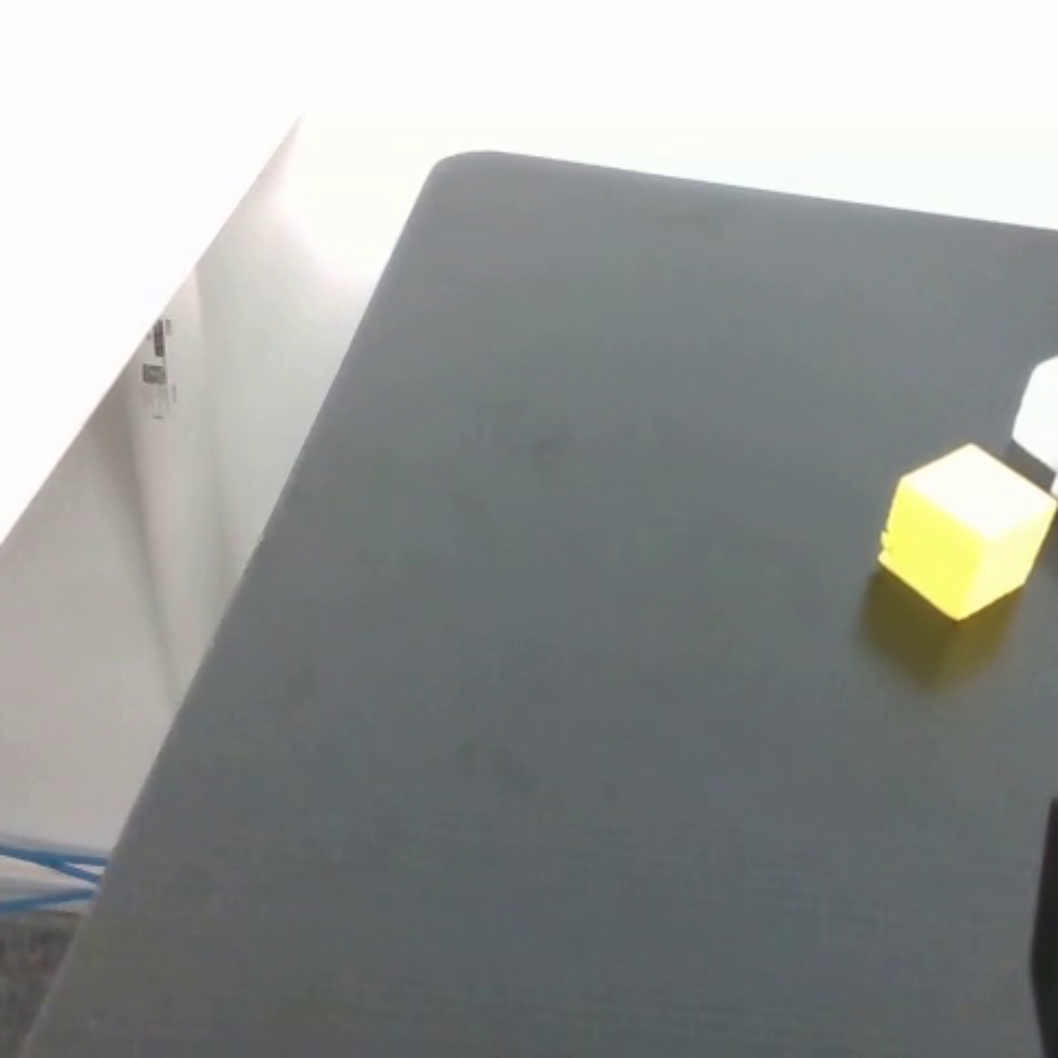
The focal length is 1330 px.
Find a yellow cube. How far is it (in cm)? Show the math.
Location: (962, 530)
Edges: (919, 595), (1006, 465)
Apparent size = √((1006 − 919)² + (595 − 465)²) = 156 px
Real size ≈ 5.2 cm
Depth = focal length × real size ÷ apparent size = 1330 × 5.2 ÷ 156 = 44.3 cm
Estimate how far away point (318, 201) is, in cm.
71.4
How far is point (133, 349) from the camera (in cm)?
48.5
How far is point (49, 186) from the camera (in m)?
0.57
